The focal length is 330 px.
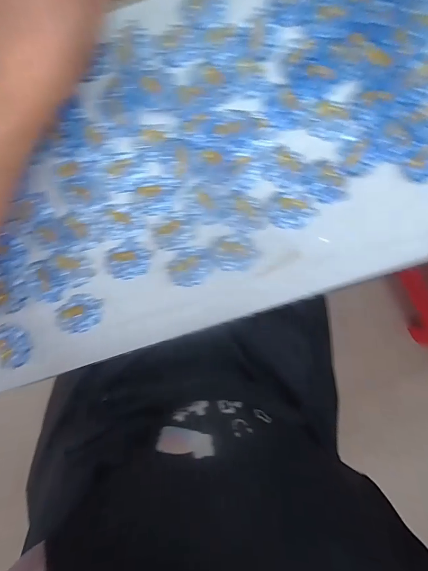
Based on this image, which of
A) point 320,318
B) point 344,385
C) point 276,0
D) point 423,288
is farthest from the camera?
point 344,385

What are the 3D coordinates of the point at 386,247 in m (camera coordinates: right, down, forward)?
(0.140, -0.032, 0.281)

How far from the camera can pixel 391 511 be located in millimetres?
290

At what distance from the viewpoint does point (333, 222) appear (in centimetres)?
28.3

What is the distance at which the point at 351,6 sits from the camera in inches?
9.75

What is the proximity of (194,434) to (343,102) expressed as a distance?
290mm

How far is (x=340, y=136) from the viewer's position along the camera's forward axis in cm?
27.3

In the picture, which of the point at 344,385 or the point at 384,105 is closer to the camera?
the point at 384,105

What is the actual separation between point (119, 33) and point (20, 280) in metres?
0.22

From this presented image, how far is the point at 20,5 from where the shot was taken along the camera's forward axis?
187 mm

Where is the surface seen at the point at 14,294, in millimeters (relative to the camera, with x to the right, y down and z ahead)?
(-174, 7, 280)

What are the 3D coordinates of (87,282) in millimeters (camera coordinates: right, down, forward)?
(-112, -4, 286)

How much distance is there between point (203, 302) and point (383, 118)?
209 millimetres

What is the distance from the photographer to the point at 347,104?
26.6 centimetres

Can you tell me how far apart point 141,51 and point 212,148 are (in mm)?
99

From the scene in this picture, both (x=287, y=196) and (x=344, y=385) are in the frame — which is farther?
(x=344, y=385)

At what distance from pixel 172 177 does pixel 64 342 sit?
171 millimetres

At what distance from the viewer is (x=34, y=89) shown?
20.8 cm

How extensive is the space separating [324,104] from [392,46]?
0.06 meters

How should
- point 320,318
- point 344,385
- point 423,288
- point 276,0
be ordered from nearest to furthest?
1. point 276,0
2. point 320,318
3. point 423,288
4. point 344,385

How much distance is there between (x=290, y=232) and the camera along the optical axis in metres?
0.28

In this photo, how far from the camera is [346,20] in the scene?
0.820 feet
